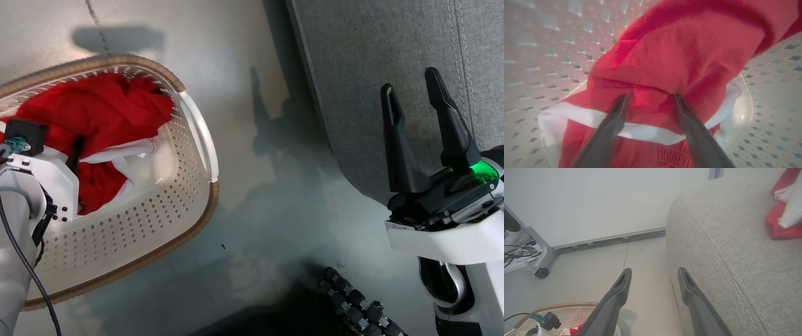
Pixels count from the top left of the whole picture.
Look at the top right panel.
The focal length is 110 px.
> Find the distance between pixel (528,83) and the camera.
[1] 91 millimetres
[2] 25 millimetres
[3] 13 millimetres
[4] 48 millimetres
[1] 91 millimetres
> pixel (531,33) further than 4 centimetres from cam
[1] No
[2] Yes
[2] Yes
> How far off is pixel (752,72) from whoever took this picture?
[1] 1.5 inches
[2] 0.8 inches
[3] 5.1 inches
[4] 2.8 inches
[3] 5.1 inches
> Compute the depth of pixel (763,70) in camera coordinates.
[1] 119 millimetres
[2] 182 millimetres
[1] 119 millimetres
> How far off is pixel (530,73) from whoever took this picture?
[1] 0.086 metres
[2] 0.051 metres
[1] 0.086 metres
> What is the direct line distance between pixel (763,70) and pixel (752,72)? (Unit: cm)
1.1 centimetres
